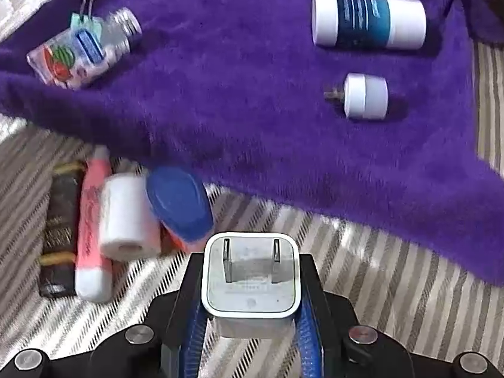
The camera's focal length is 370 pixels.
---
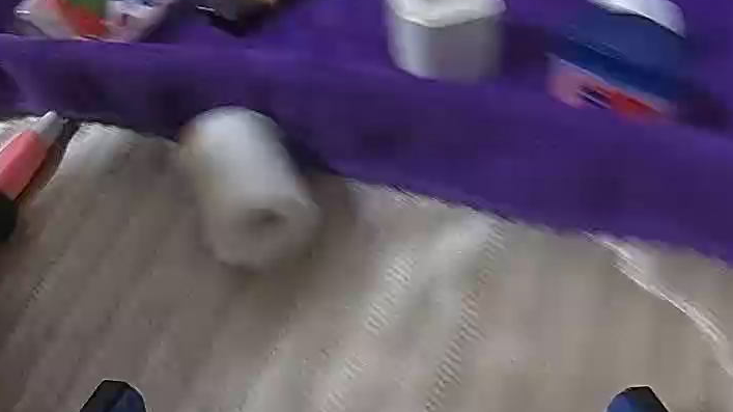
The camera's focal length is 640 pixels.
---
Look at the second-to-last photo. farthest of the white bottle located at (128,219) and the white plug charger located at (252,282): The white bottle
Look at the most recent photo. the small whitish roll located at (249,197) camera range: 15.2 centimetres
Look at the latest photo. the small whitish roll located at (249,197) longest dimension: 4.6 centimetres
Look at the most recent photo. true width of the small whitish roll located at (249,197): 2.9 centimetres
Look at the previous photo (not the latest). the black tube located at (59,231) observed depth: 16.6 centimetres
